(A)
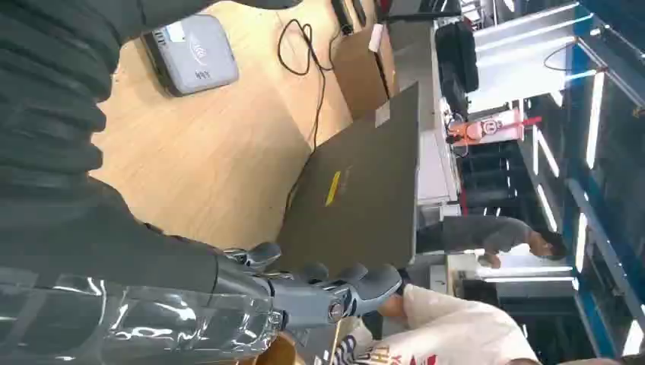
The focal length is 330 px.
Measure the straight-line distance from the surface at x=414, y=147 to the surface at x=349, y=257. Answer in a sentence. They're about 159 mm apart.
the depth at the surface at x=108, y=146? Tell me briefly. 299 mm or so.
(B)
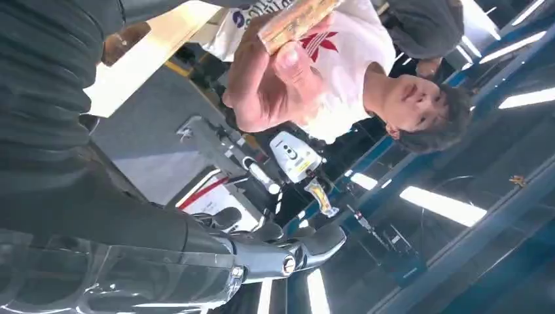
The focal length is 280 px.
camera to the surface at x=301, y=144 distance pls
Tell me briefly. About 2138 mm from the camera.
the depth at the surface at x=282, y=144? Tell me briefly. Looks like 2124 mm.
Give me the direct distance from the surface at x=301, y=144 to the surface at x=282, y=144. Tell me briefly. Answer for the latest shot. 144 mm
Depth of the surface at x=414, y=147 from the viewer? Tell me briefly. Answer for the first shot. Maybe 410 mm.
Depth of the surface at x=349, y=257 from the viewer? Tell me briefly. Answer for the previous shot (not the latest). Around 363 mm.
